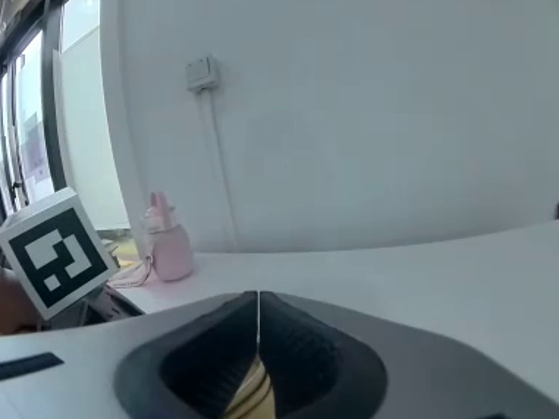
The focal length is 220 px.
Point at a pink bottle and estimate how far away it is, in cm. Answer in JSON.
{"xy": [170, 246], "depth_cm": 45.4}
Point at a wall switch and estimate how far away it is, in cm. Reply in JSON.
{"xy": [200, 72], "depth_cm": 54.8}
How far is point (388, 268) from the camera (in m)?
0.36
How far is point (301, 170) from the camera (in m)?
0.56
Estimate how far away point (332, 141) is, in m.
0.53
